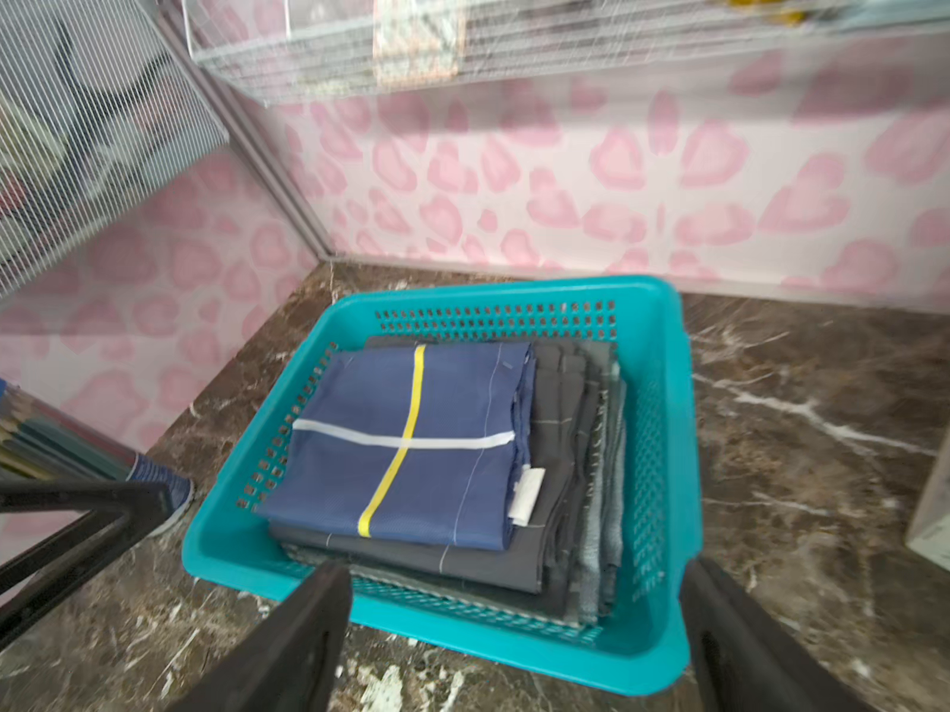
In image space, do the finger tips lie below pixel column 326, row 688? No.
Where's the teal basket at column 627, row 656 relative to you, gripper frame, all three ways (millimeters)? Shift 54 mm right, 113 mm down and 47 mm forward.
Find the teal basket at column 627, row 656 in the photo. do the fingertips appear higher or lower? In the photo, the fingertips appear higher than the teal basket at column 627, row 656.
